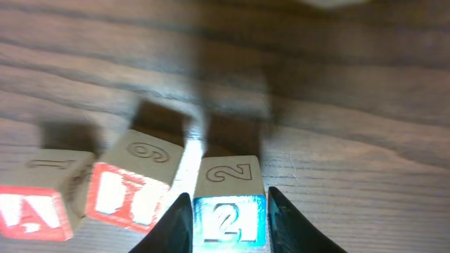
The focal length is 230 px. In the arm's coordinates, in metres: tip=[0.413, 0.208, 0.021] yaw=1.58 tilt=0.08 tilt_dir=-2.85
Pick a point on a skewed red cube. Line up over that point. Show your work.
Skewed red cube: pixel (135, 169)
Where the gripper would land: (222, 209)
Offset right in the image ≈ -0.034 m
Offset up in the image ≈ 0.017 m
Image right, in the arm's axes = (cos(yaw), sin(yaw)) = (cos(1.58), sin(1.58)) = (-0.009, 1.000)
Image up, in the arm's axes = (-sin(yaw), cos(yaw)) = (-1.000, -0.009)
Move = offset right · image right + offset up · image up = -0.034 · (-0.009, 1.000) + 0.017 · (-1.000, -0.009) = (-0.017, -0.034) m
Target = tip + move = (0.413, 0.208) + (-0.017, -0.034) = (0.396, 0.174) m
Length of the move = √((-0.017)² + (-0.034)²) = 0.038 m
Lined up before moving (within 0.02 m)? 0.038 ≥ 0.02, so no
